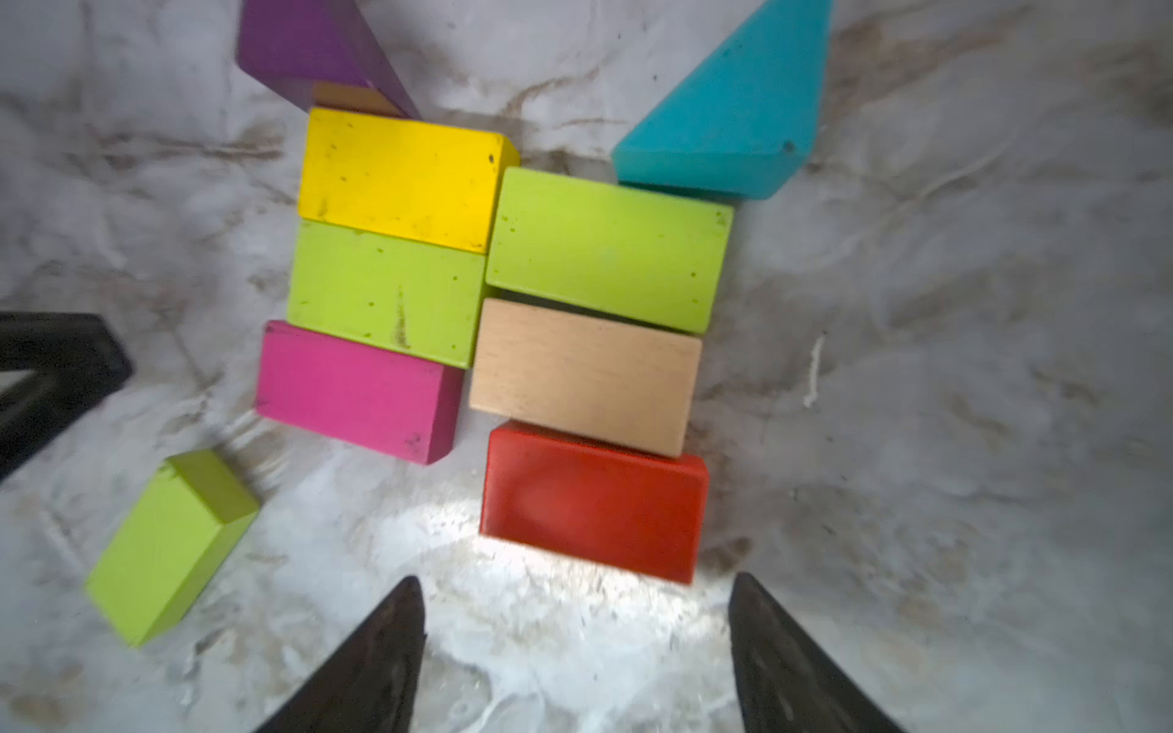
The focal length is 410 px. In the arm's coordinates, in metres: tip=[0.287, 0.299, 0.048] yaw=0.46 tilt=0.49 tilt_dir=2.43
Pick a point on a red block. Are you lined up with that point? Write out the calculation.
Red block: pixel (580, 497)
Where the gripper would land: (600, 541)
Offset right in the image: about -0.001 m
Offset up in the image: about 0.021 m
Image right, in the arm's axes = (cos(yaw), sin(yaw)) = (cos(0.46), sin(0.46)) = (0.896, 0.444)
Image up, in the arm's axes = (-sin(yaw), cos(yaw)) = (-0.444, 0.896)
Move = offset right * image right + offset up * image up = -0.001 * (0.896, 0.444) + 0.021 * (-0.444, 0.896) = (-0.010, 0.018) m
Goal = tip + move = (0.287, 0.299) + (-0.010, 0.018) = (0.277, 0.317) m
Distance to move = sqrt((-0.010)^2 + 0.018^2) = 0.021 m
Lined up (within 0.02 m)? 0.021 >= 0.02, so no
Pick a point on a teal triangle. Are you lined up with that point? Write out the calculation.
Teal triangle: pixel (727, 138)
Where the gripper would land: (600, 541)
Offset right in the image: about 0.031 m
Offset up in the image: about 0.095 m
Image right, in the arm's axes = (cos(yaw), sin(yaw)) = (cos(0.46), sin(0.46)) = (0.896, 0.444)
Image up, in the arm's axes = (-sin(yaw), cos(yaw)) = (-0.444, 0.896)
Move = offset right * image right + offset up * image up = 0.031 * (0.896, 0.444) + 0.095 * (-0.444, 0.896) = (-0.014, 0.099) m
Goal = tip + move = (0.287, 0.299) + (-0.014, 0.099) = (0.273, 0.398) m
Distance to move = sqrt((-0.014)^2 + 0.099^2) = 0.100 m
Lined up (within 0.02 m)? 0.100 >= 0.02, so no
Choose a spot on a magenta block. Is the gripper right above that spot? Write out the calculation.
Magenta block: pixel (376, 398)
Where the gripper would land: (600, 541)
Offset right in the image: about -0.062 m
Offset up in the image: about 0.041 m
Image right, in the arm's axes = (cos(yaw), sin(yaw)) = (cos(0.46), sin(0.46)) = (0.896, 0.444)
Image up, in the arm's axes = (-sin(yaw), cos(yaw)) = (-0.444, 0.896)
Move = offset right * image right + offset up * image up = -0.062 * (0.896, 0.444) + 0.041 * (-0.444, 0.896) = (-0.074, 0.009) m
Goal = tip + move = (0.287, 0.299) + (-0.074, 0.009) = (0.213, 0.308) m
Distance to move = sqrt((-0.074)^2 + 0.009^2) = 0.075 m
Lined up (within 0.02 m)? 0.075 >= 0.02, so no
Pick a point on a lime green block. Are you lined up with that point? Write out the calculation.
Lime green block: pixel (193, 512)
Where the gripper would land: (600, 541)
Offset right in the image: about -0.131 m
Offset up in the image: about 0.004 m
Image right, in the arm's axes = (cos(yaw), sin(yaw)) = (cos(0.46), sin(0.46)) = (0.896, 0.444)
Image up, in the arm's axes = (-sin(yaw), cos(yaw)) = (-0.444, 0.896)
Move = offset right * image right + offset up * image up = -0.131 * (0.896, 0.444) + 0.004 * (-0.444, 0.896) = (-0.119, -0.055) m
Goal = tip + move = (0.287, 0.299) + (-0.119, -0.055) = (0.168, 0.244) m
Distance to move = sqrt((-0.119)^2 + (-0.055)^2) = 0.131 m
Lined up (within 0.02 m)? 0.131 >= 0.02, so no
